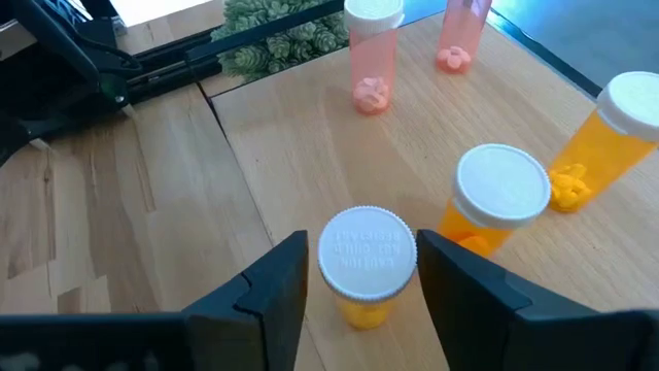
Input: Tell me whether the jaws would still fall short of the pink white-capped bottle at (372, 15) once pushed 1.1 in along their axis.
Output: Yes.
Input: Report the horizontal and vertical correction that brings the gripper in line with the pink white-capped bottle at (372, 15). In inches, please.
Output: 0.2 in to the right; 2.9 in up.
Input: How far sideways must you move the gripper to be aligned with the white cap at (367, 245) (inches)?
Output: 0.1 in to the left.
